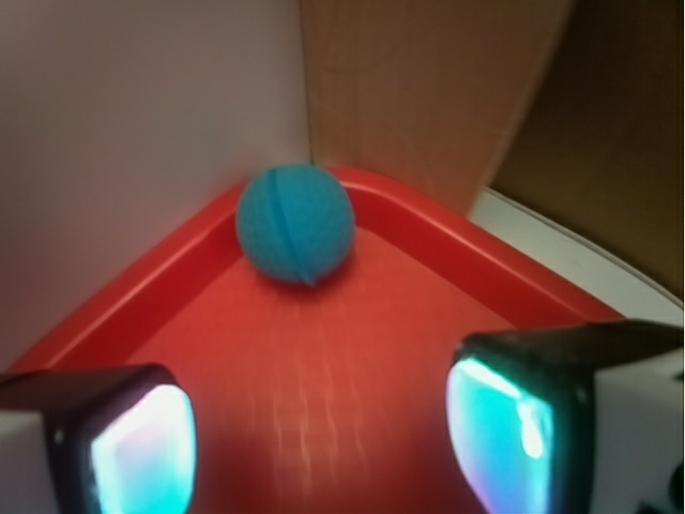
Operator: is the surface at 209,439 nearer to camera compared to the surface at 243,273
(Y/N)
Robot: Y
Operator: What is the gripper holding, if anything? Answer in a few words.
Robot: Nothing; it is empty
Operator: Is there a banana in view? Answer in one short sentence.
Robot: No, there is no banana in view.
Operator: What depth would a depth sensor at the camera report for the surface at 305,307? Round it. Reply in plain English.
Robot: The estimated depth of the surface at 305,307 from the camera is 15 centimetres.
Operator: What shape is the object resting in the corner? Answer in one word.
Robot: Sphere
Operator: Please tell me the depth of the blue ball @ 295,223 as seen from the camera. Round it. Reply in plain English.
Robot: The depth of the blue ball @ 295,223 is 13 centimetres.
